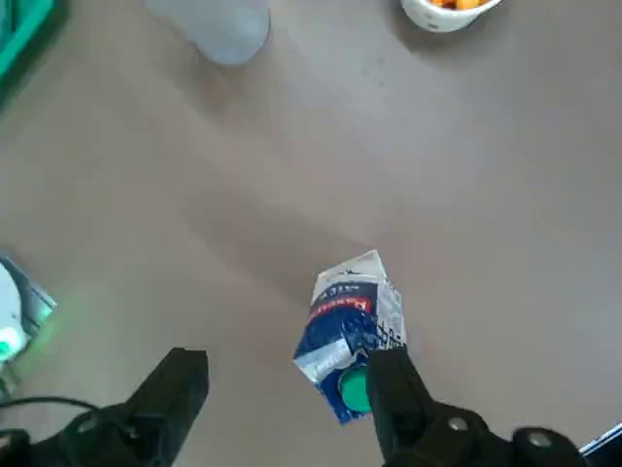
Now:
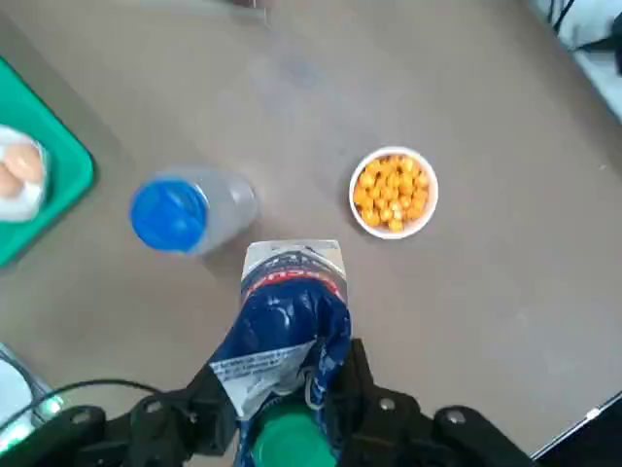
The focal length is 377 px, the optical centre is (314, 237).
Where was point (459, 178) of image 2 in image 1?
out of view
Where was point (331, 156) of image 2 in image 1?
out of view
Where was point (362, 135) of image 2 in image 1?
out of view
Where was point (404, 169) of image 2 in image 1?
out of view
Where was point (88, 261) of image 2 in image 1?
[67, 119]
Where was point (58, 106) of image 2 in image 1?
out of view
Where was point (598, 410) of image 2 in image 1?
out of view
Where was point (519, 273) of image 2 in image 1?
out of view
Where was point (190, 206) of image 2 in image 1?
out of view
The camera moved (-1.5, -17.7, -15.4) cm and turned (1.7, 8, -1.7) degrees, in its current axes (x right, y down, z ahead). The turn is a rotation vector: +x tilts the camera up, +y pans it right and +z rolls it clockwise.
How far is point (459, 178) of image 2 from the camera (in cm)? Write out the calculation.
Match in image 1: out of view, so can't triangulate
Estimated depth: about 55.6 cm
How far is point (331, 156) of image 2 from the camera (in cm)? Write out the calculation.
Match in image 1: out of view, so can't triangulate
Estimated depth: about 54.9 cm
